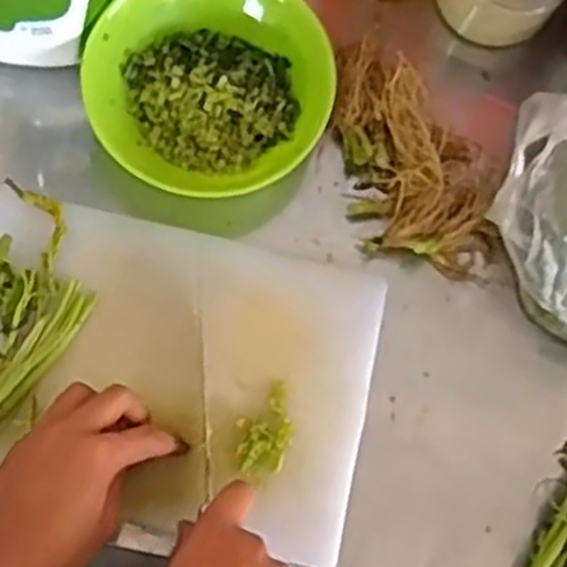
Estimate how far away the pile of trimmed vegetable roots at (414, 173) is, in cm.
67.2
